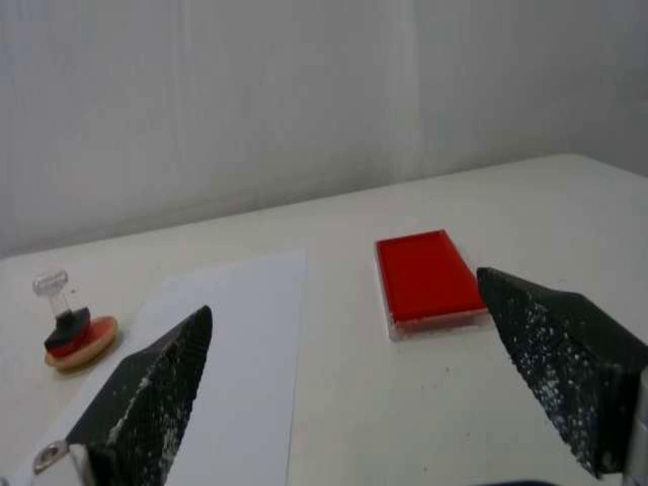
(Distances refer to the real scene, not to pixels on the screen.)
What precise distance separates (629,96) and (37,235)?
3.903 ft

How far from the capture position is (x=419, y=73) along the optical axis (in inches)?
22.80

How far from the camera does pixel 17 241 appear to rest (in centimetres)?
71.8

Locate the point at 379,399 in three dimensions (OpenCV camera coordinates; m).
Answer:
(0.042, 0.089, 0.250)

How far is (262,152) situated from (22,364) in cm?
42.7

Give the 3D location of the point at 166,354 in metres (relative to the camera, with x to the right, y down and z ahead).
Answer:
(-0.043, 0.022, 0.089)

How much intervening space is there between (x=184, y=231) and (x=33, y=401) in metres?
0.34

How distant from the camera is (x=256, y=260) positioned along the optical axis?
1.575 feet

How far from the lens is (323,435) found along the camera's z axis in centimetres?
23.4

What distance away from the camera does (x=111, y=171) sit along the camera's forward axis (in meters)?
0.67

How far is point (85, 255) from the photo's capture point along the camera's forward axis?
0.63 metres

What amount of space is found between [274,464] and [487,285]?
171 millimetres

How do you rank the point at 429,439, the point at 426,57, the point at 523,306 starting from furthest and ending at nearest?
the point at 426,57 → the point at 429,439 → the point at 523,306

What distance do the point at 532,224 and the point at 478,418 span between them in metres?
0.28

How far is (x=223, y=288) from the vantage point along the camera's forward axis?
1.402ft

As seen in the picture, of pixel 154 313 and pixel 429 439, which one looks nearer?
pixel 429 439

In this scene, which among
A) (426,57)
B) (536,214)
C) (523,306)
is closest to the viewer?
(523,306)

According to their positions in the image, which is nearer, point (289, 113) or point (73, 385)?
point (73, 385)

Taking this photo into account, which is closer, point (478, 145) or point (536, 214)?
point (536, 214)

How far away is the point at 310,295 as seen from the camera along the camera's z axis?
0.38 meters

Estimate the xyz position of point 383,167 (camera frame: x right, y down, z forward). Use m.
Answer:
(0.114, -0.113, 0.639)

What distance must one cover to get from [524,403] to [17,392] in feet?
1.54

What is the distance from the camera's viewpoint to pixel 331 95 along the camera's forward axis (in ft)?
1.98
